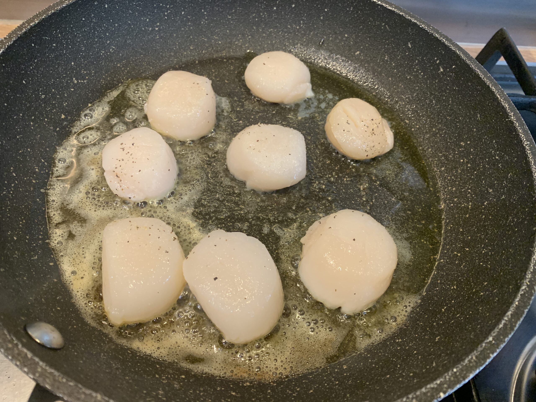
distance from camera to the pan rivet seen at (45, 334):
20.1cm
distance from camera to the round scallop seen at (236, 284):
22.3cm
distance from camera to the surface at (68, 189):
26.5cm
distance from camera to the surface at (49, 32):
26.8cm
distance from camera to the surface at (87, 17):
28.4cm
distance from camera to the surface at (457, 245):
26.5cm
